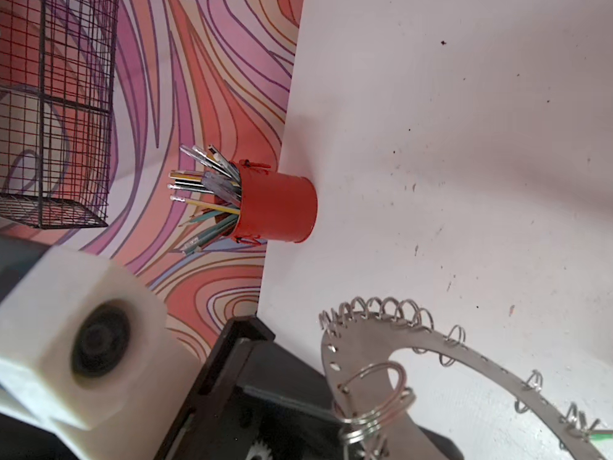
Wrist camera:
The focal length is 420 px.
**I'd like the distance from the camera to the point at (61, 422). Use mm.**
The depth is 112 millimetres.

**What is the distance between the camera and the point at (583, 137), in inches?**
Approximately 12.1 inches.

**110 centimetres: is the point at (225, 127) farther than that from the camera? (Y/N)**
N

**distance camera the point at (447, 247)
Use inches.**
The camera is 15.9 inches from the point at (447, 247).

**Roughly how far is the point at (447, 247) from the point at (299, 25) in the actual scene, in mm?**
The distance is about 487 millimetres.

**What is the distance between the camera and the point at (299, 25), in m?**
Maybe 0.732 metres.

